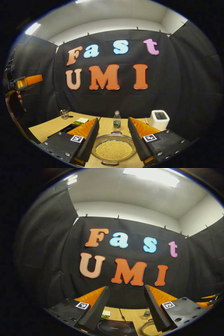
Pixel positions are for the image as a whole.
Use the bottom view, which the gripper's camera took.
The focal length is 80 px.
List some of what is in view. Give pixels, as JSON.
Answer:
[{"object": "pot", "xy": [149, 328]}, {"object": "cooktop", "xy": [116, 327]}]

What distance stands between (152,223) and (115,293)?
2.387 metres

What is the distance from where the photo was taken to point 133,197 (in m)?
2.011

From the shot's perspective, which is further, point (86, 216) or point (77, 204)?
point (77, 204)

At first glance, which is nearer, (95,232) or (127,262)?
(127,262)

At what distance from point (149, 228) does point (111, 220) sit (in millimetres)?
625

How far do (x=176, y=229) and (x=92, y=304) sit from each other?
3084 millimetres

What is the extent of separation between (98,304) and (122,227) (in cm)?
109.2

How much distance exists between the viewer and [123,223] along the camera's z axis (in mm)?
1069

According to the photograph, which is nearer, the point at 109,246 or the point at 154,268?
the point at 154,268

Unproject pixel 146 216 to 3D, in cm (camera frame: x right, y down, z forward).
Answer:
(113.3, -141.5, 212.0)

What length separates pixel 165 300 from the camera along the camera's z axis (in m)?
0.062

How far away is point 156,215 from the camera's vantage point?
83.77 inches

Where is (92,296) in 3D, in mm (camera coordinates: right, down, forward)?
(-36, 81, 101)

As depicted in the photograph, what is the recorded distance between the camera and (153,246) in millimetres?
821

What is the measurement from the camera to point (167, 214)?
2.070 meters

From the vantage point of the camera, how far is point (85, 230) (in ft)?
3.523

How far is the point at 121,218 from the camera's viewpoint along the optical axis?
124.8 centimetres
